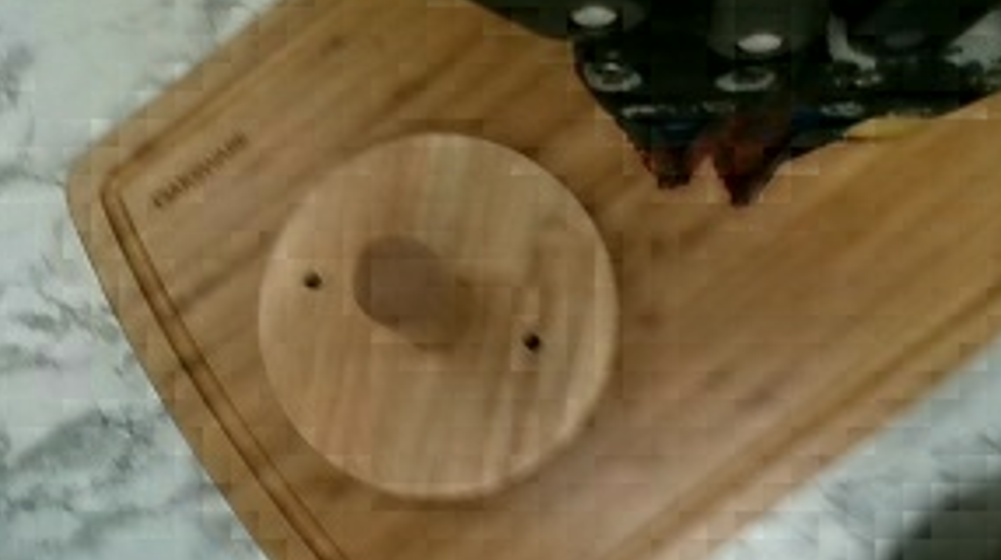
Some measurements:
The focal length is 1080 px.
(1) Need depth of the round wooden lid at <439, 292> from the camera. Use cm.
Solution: 36.1 cm.
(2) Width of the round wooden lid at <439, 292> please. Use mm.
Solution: 140 mm.
